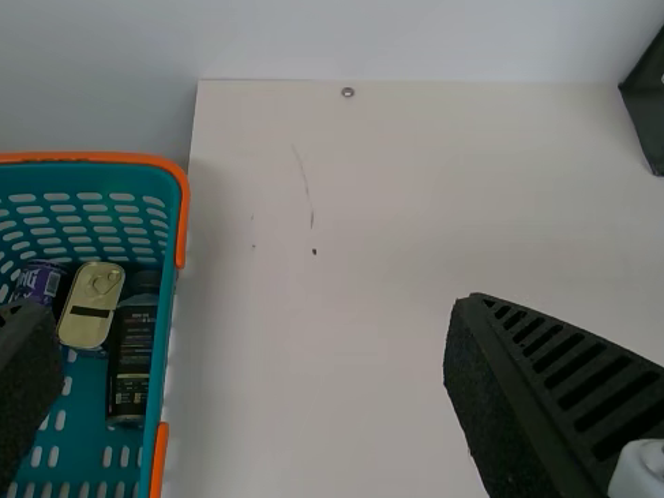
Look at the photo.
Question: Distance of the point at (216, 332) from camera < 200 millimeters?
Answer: no

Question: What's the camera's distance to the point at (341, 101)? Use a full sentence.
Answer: The z-distance from the camera to the point at (341, 101) is 591 millimeters.

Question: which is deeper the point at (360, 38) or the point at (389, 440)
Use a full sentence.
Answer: In this photo, of the point at (360, 38) and the point at (389, 440), the more distant one is the point at (360, 38).

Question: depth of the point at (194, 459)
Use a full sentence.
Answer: Along the camera's viewing axis, the point at (194, 459) is 400 millimeters out.

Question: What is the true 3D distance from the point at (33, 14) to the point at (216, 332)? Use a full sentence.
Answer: The vector from the point at (33, 14) to the point at (216, 332) has a length of 371 millimeters.

